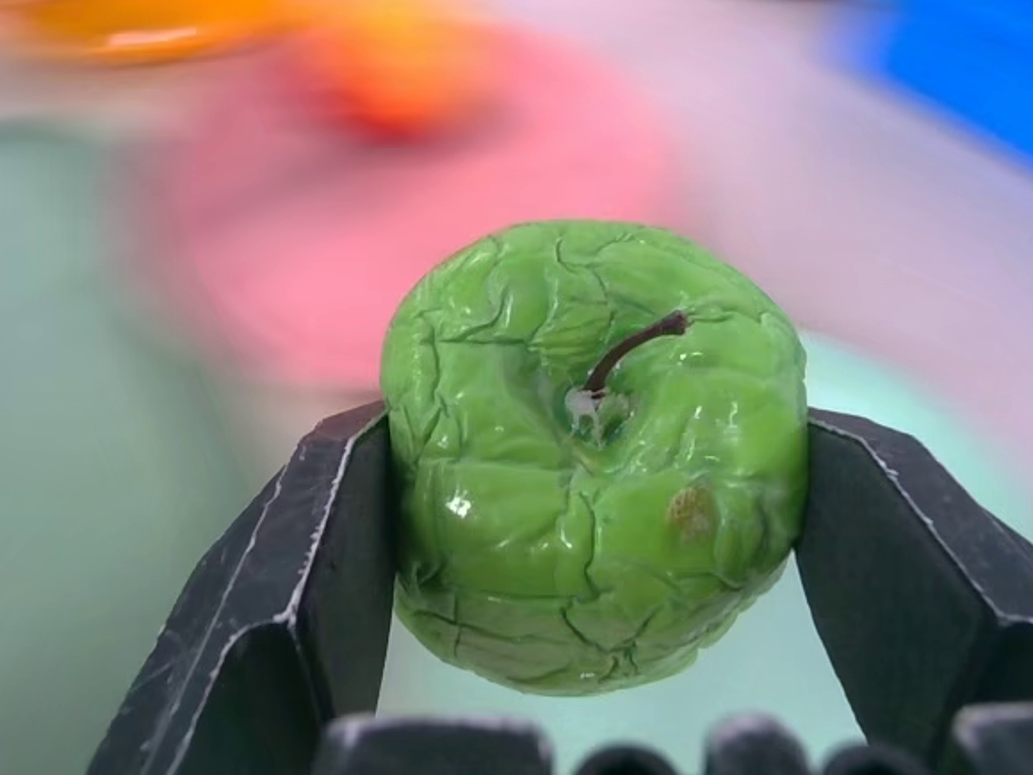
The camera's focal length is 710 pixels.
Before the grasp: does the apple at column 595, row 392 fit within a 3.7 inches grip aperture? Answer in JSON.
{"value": true}
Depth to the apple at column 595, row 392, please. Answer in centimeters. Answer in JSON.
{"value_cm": 8.9}
